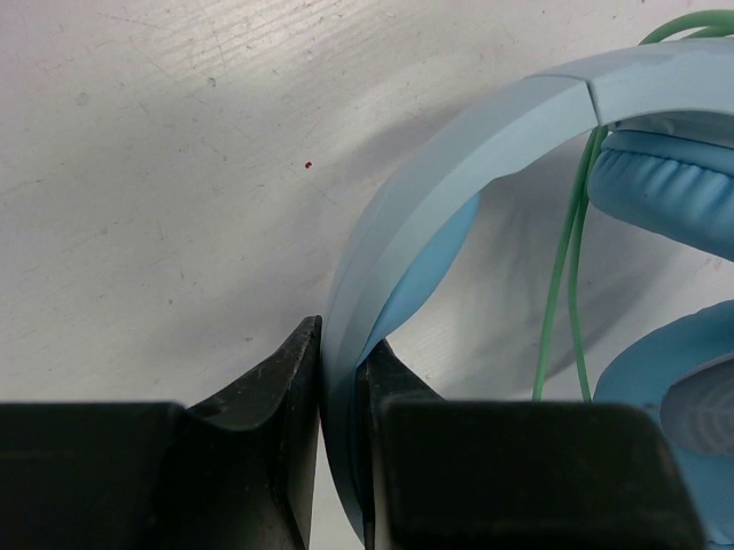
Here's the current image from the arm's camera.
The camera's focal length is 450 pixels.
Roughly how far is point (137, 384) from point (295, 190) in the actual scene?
4.0 in

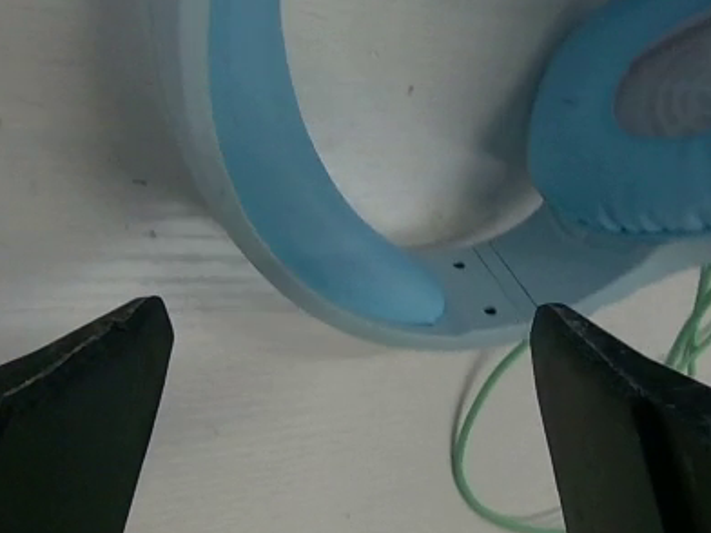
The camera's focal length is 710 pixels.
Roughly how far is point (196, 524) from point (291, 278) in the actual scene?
4.4 in

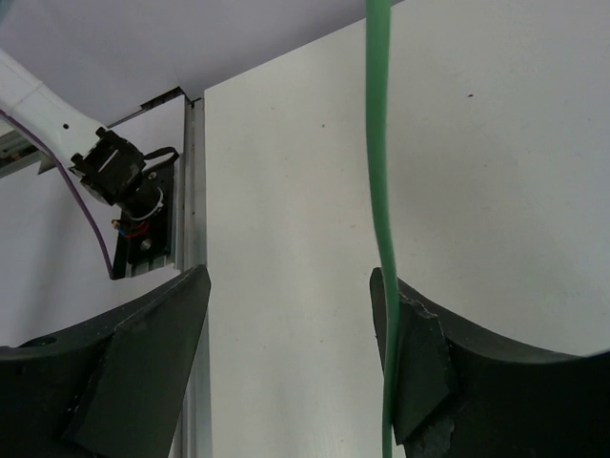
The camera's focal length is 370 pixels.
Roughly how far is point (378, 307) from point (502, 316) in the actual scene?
10.3 in

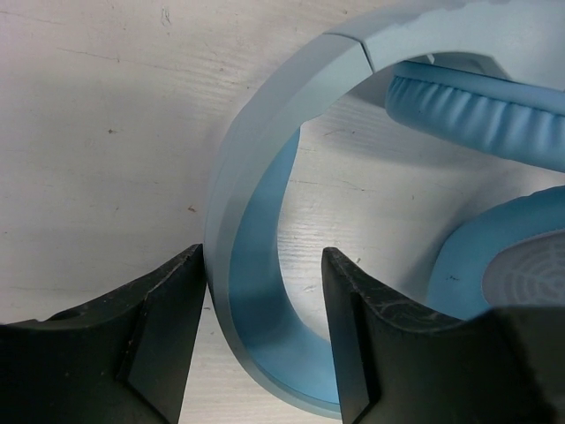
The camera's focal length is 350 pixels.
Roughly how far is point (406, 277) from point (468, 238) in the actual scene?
1.6 in

